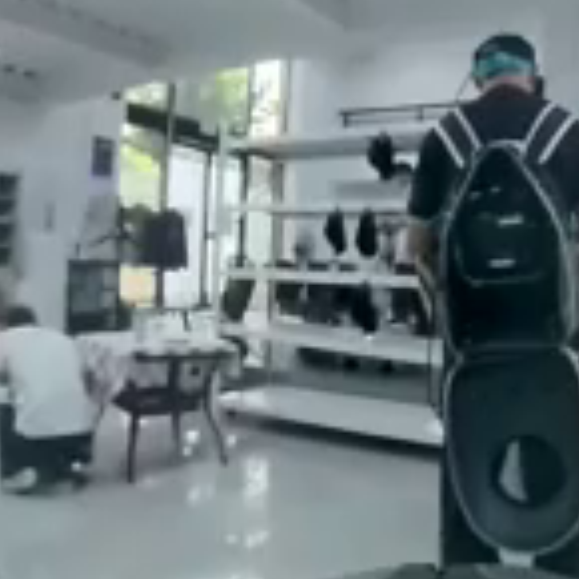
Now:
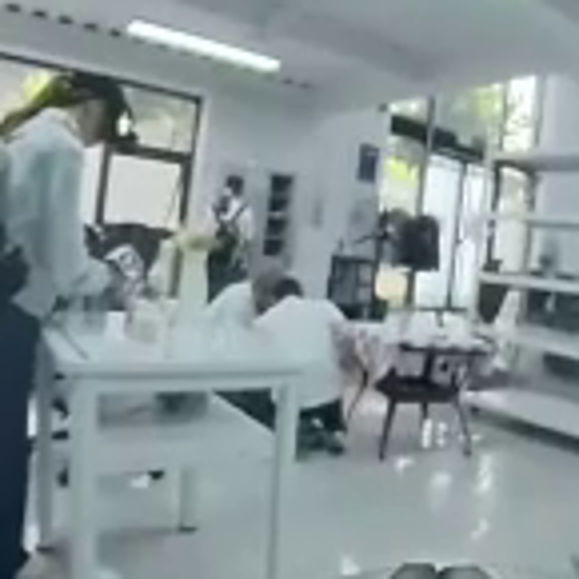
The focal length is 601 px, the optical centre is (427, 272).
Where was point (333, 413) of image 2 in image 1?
[81, 437]
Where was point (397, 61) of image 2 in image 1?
[124, 46]
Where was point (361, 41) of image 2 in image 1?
[84, 25]
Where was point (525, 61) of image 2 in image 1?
[262, 45]
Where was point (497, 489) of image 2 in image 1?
[271, 494]
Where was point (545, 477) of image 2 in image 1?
[317, 475]
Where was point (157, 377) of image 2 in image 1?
out of view
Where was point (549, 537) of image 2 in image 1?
[313, 538]
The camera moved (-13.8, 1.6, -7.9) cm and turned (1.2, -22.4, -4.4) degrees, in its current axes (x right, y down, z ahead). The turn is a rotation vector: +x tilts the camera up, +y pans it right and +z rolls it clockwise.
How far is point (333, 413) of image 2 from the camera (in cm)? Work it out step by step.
Match in image 1: (81, 437)
Lens distortion: too large to triangulate
Estimated depth ~ 296.8 cm
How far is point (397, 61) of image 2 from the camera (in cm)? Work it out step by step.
Match in image 1: (124, 46)
Lens distortion: too large to triangulate
Estimated depth ~ 482.9 cm
